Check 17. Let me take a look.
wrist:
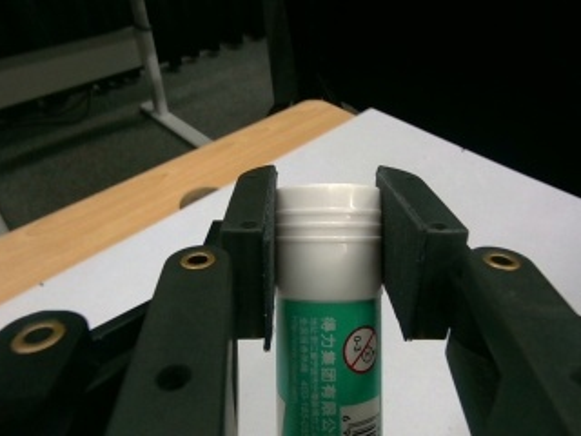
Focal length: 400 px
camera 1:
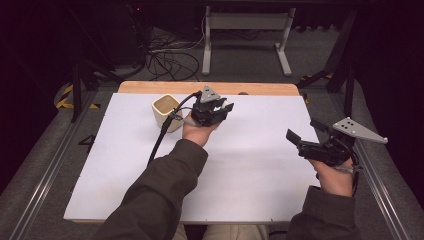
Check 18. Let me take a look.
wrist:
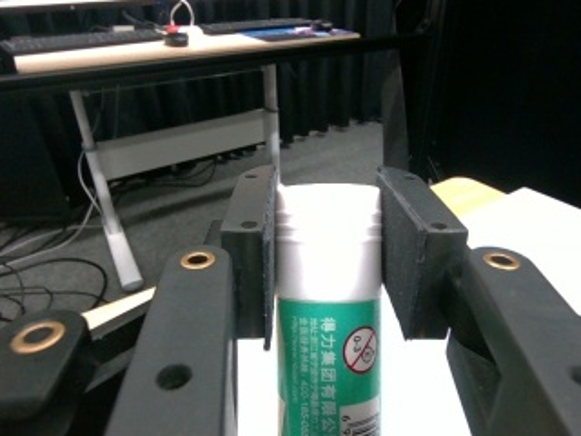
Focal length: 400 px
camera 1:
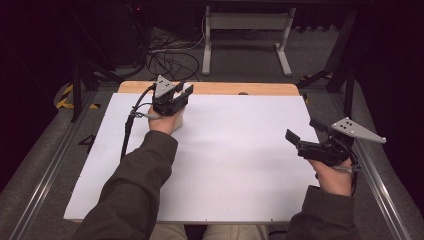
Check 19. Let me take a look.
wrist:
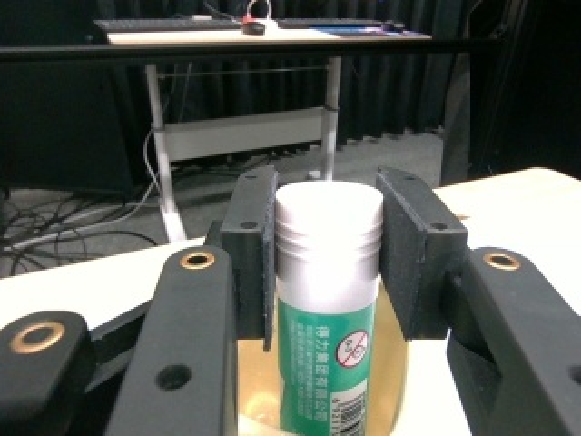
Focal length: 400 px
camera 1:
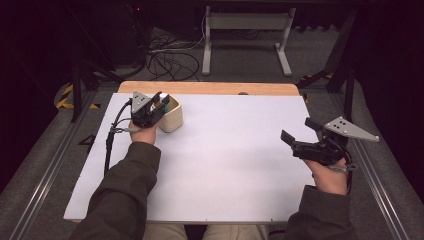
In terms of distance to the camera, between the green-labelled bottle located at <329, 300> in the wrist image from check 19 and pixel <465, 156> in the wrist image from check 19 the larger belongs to pixel <465, 156> in the wrist image from check 19.
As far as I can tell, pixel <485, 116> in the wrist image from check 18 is 119.6 cm from the camera.
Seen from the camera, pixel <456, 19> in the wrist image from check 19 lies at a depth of 225.1 cm.
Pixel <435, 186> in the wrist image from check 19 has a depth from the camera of 190.2 cm.
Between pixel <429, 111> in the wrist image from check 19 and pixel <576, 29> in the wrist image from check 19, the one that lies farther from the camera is pixel <429, 111> in the wrist image from check 19.
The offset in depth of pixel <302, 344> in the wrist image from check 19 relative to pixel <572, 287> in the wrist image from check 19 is -22.2 cm.
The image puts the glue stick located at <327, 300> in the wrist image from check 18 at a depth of 9.0 cm.
